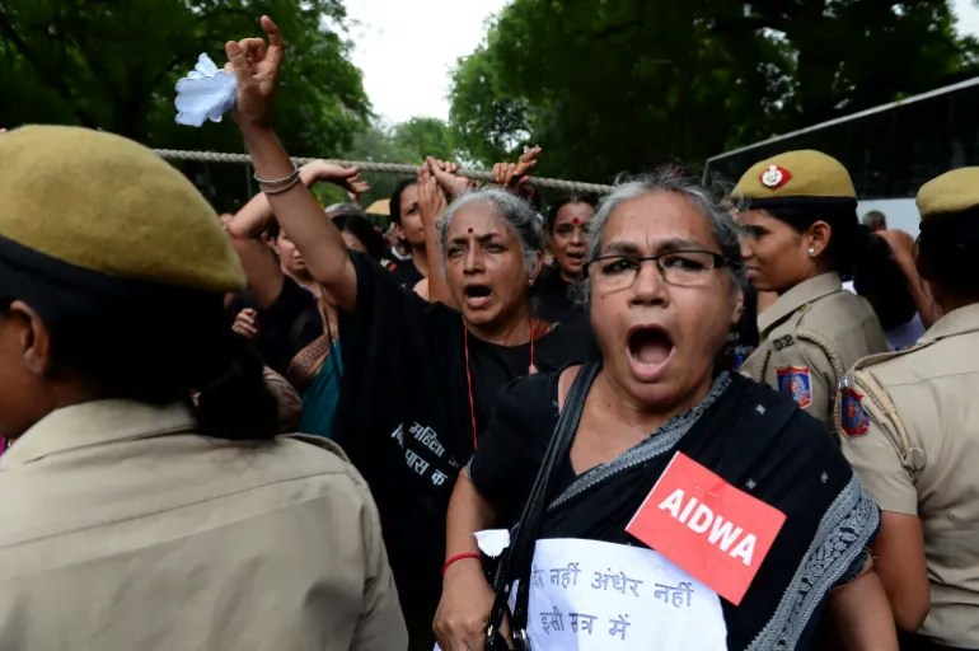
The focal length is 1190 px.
Give me a length estimate for the black eyeglasses.
[A] 140 millimetres
[B] 36 millimetres
[C] 71 millimetres
A
I'm wondering whether the red aidwa placard is less wide than 240 millimetres.
[A] No
[B] Yes
B
How far is the red aidwa placard near column 707, row 527 away from the black eyeglasses near column 665, row 262?
[A] 156 millimetres
[B] 263 millimetres
B
Depth estimate for the red aidwa placard, please.
[A] 713 millimetres
[B] 1099 millimetres
[C] 1695 millimetres
B
